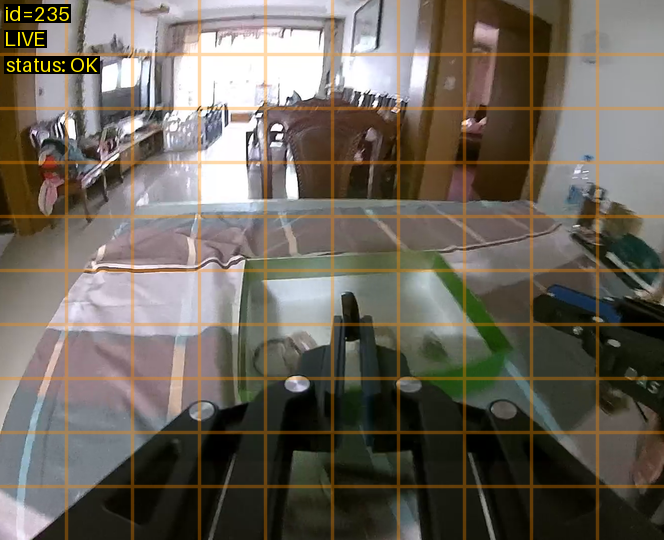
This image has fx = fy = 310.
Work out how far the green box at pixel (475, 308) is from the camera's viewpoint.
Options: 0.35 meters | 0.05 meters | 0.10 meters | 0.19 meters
0.35 meters
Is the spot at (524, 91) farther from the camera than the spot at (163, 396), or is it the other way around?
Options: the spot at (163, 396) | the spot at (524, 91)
the spot at (524, 91)
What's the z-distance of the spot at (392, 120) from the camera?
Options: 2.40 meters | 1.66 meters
2.40 meters
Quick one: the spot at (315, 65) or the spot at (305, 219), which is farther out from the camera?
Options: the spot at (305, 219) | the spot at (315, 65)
the spot at (315, 65)
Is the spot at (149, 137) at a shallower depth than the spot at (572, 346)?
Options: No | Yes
No
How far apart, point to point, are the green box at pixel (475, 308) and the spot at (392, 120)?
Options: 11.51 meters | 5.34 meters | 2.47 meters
2.47 meters
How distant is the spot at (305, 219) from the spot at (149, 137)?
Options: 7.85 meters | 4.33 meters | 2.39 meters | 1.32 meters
4.33 meters
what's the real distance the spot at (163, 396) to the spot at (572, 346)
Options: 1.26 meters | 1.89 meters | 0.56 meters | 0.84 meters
0.56 meters
